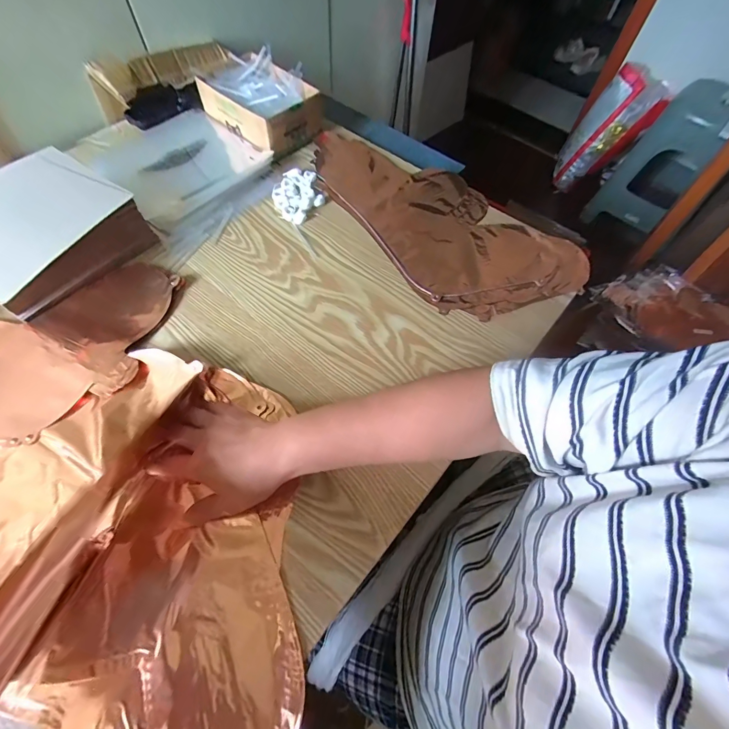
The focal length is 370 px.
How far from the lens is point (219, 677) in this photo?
0.300 meters

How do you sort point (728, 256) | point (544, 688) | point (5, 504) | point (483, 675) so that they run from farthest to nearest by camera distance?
point (728, 256) → point (5, 504) → point (483, 675) → point (544, 688)

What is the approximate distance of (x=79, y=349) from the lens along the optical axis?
0.436 metres

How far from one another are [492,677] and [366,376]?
0.290 m

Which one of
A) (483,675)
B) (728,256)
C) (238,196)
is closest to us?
(483,675)

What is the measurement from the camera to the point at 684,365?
0.241 metres

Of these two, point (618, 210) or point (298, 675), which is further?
point (618, 210)

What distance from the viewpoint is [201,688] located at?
29.6 cm

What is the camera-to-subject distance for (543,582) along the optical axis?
25.6cm

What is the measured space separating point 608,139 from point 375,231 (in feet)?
7.877

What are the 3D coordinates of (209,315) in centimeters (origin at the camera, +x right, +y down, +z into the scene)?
(-20.1, -6.4, 48.2)

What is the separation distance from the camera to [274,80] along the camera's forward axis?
0.678m

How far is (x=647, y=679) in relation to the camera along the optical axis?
0.572 feet

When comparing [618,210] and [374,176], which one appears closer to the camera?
[374,176]

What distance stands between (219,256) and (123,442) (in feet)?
0.921

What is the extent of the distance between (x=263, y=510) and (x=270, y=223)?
41.8 centimetres

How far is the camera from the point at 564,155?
221.5cm

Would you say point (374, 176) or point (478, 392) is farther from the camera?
point (374, 176)

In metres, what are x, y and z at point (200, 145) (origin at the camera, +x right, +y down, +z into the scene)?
(-0.277, -0.369, 0.626)

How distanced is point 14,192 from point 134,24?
1.383ft

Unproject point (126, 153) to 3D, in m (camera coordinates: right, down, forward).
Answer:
(-0.390, -0.345, 0.607)

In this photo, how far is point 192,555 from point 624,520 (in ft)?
1.147

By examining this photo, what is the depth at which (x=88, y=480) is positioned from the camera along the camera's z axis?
36.8 centimetres
